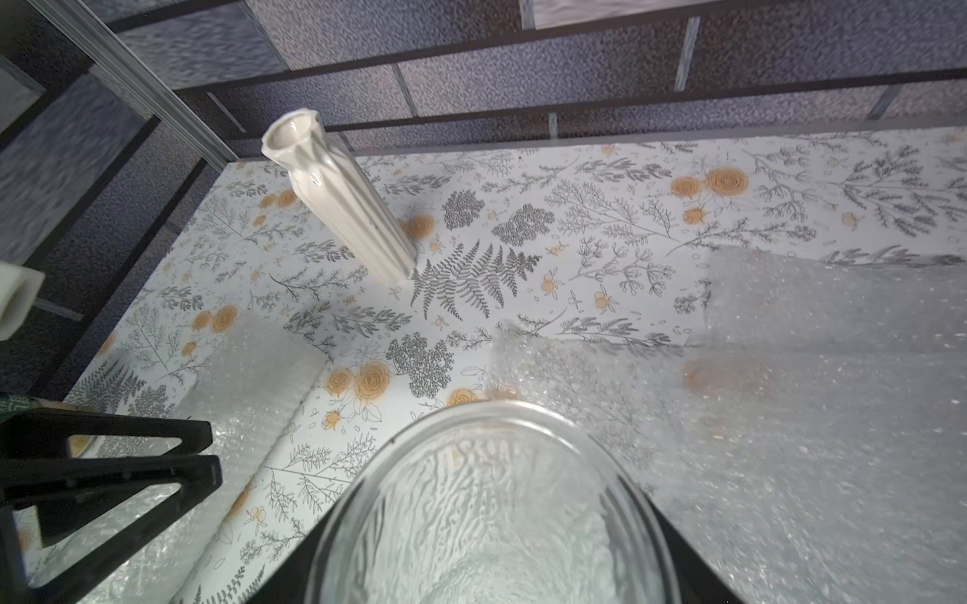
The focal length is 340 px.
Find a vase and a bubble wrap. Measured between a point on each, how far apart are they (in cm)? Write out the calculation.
Vase: at (334, 190), depth ≈ 30.2 cm
Bubble wrap: at (253, 384), depth ≈ 31.7 cm
Difference in the image plane ≈ 18.5 cm
Depth difference = 31.7 - 30.2 = 1.5 cm
Distance = √(difference in the image plane² + depth difference²) = √(18.5² + 1.5²) = 18.6 cm
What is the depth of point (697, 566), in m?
0.065
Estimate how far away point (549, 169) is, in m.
0.440
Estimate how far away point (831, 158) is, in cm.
35.1
